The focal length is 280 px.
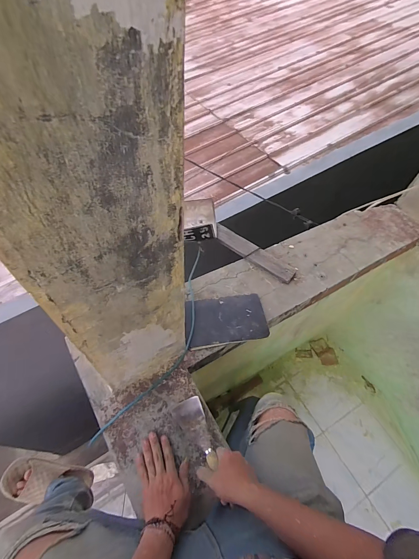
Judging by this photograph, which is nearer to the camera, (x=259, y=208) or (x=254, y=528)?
(x=254, y=528)

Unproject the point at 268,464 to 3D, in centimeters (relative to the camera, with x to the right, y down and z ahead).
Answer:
(11.7, 36.9, 55.2)

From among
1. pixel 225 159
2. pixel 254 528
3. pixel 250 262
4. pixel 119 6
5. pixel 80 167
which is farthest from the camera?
pixel 225 159

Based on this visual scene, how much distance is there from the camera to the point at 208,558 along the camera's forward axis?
1.368 feet

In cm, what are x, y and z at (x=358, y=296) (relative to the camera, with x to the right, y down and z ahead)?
(77.9, 9.0, 144.3)

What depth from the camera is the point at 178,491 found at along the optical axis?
51.6 centimetres

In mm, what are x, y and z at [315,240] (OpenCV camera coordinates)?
(363, -135, 950)

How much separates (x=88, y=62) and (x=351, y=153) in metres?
2.747

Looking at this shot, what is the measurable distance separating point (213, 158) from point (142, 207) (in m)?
2.536

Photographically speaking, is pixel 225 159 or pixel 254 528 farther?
pixel 225 159

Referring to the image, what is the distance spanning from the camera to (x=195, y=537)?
0.465m

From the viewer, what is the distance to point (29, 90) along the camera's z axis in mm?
179

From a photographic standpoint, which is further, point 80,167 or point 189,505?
point 189,505

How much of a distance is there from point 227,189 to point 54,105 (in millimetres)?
2238

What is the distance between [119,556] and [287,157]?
107.44 inches

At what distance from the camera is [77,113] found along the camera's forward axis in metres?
0.203

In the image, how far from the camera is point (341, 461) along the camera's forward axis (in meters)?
1.454

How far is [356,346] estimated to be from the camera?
160.7 centimetres

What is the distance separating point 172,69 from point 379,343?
166.4 cm

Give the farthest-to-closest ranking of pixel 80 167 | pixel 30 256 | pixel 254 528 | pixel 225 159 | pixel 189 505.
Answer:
pixel 225 159, pixel 189 505, pixel 254 528, pixel 30 256, pixel 80 167

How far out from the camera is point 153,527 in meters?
0.465

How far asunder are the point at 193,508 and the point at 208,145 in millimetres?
2749

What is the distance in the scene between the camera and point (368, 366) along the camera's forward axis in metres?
1.594
